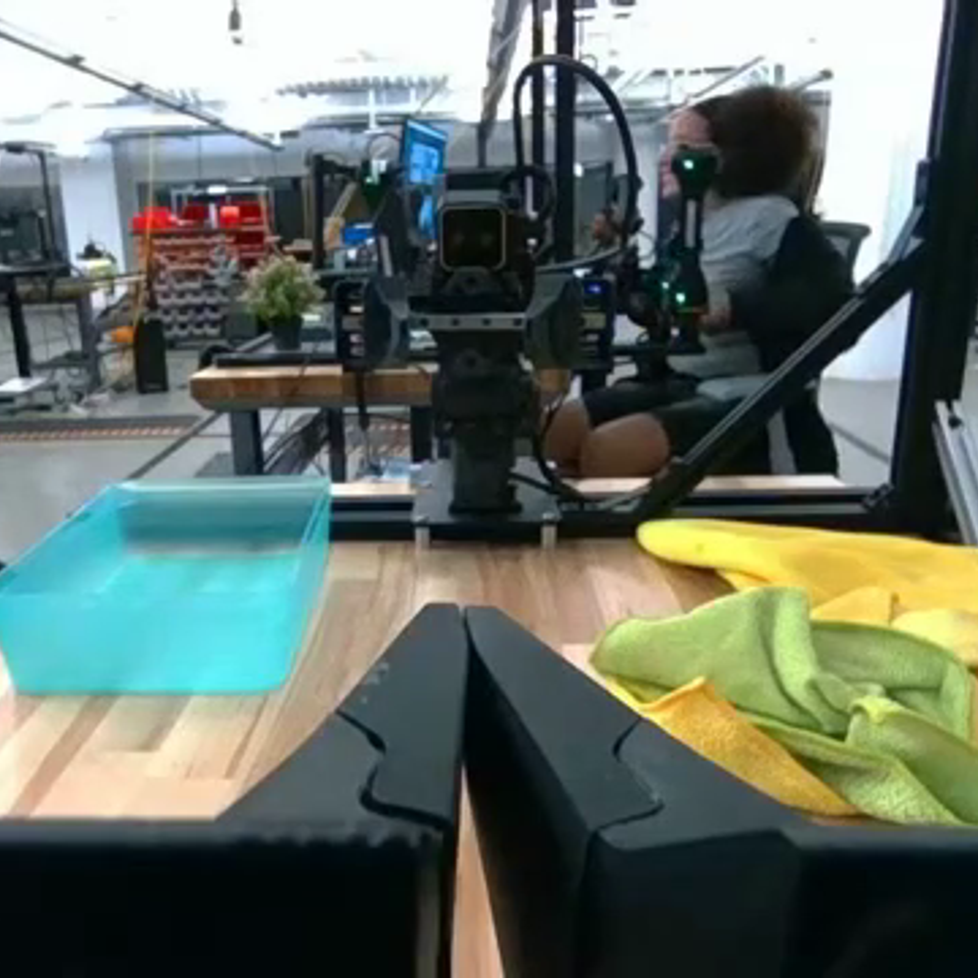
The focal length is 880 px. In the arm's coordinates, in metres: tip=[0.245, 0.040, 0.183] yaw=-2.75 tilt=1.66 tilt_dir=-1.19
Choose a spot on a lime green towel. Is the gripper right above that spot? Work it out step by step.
Lime green towel: at (851, 691)
Spot straight below the gripper: below the image
Error right in the image ≈ 0.200 m
Error up in the image ≈ 0.278 m
Image right, in the arm's axes = (cos(yaw), sin(yaw)) = (cos(-2.75), sin(-2.75)) = (-0.924, -0.382)
Image up, in the arm's axes = (-sin(yaw), cos(yaw)) = (0.382, -0.924)
Move = error right × image right + error up × image up = 0.200 × (-0.924, -0.382) + 0.278 × (0.382, -0.924) = (-0.079, -0.333) m
New position = tip + move = (0.245, 0.040) + (-0.079, -0.333) = (0.166, -0.293) m
Distance to move = √((-0.079)² + (-0.333)²) = 0.342 m
Lined up (within 0.02 m)? 0.342 ≥ 0.02, so no
